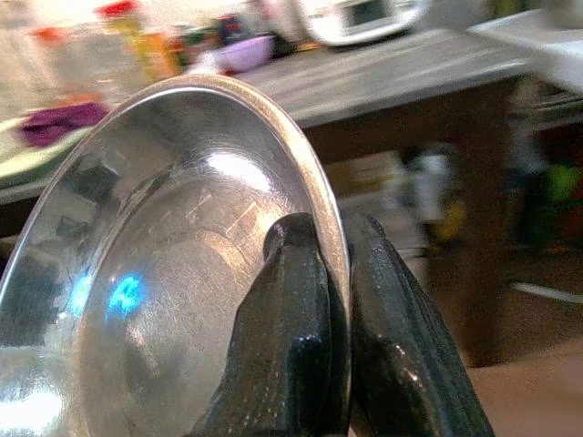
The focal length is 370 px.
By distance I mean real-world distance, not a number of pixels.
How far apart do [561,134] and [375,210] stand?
0.486 meters

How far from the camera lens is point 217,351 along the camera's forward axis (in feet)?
0.404

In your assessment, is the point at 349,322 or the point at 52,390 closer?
the point at 349,322

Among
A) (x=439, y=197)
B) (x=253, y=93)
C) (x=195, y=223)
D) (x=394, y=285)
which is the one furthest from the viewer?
(x=439, y=197)

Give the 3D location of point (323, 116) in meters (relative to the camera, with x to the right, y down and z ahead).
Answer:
(0.046, -0.137, 0.522)

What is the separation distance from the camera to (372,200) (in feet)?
3.587

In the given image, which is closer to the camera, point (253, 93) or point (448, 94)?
point (253, 93)

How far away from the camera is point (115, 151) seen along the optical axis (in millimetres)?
157

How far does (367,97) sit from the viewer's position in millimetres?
522

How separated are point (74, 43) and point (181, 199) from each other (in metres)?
1.198

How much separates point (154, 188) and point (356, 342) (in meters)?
0.130

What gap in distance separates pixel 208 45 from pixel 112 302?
3.221ft

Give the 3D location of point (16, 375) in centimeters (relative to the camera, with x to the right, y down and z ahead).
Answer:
(-11.8, 6.9, 16.0)

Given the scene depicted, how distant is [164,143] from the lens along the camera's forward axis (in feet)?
0.494

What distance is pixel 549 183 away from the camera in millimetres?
920

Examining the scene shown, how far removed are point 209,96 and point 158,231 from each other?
7.2 centimetres

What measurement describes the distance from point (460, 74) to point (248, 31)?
73.3 centimetres

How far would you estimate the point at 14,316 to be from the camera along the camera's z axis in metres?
0.164

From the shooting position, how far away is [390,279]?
0.067 metres

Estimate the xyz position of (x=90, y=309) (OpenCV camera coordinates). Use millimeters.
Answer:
(-91, 43, 168)

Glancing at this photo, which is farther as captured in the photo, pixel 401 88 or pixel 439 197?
pixel 439 197

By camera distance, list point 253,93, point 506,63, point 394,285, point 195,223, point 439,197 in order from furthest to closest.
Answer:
point 439,197, point 506,63, point 195,223, point 253,93, point 394,285

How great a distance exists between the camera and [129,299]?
16.2cm
